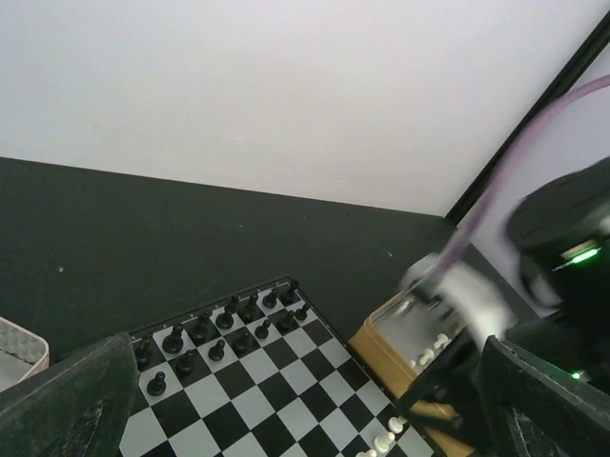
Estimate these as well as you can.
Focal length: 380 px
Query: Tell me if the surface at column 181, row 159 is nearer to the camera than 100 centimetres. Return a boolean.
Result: true
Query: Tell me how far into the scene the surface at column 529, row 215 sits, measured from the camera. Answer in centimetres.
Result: The camera is 19.6 centimetres from the surface at column 529, row 215.
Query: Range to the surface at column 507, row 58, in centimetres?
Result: Roughly 71.5 centimetres from the viewpoint.
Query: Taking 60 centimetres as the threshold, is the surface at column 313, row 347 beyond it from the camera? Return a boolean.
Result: false
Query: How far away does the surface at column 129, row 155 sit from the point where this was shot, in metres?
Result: About 0.572 metres from the camera.
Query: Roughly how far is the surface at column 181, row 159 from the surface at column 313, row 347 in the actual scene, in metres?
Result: Best guess: 0.374 metres.
